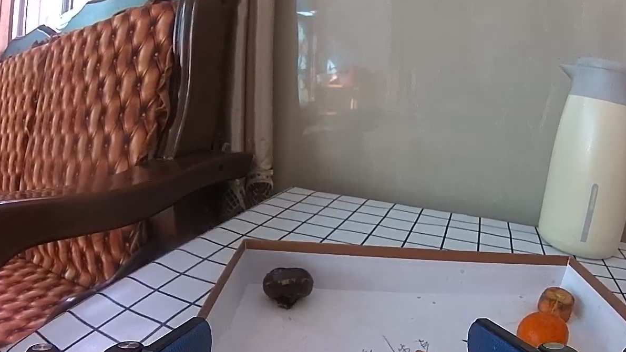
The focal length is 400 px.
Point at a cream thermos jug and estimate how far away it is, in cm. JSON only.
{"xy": [593, 154], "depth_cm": 42.7}
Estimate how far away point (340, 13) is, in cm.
62.4
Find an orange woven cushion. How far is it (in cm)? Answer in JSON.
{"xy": [24, 294], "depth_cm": 55.1}
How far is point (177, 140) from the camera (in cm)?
56.6
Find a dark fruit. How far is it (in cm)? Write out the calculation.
Pixel: (284, 285)
Edges: (269, 297), (306, 271)
Size in pixels = √((306 − 269)² + (297 − 271)²) = 45 px
Actual size ≈ 3.9 cm
Depth = focal length × actual size / size in pixels = 400 × 3.9 / 45 = 34.7 cm
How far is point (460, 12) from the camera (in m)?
0.56
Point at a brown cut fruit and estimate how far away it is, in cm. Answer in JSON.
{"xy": [555, 301], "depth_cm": 32.2}
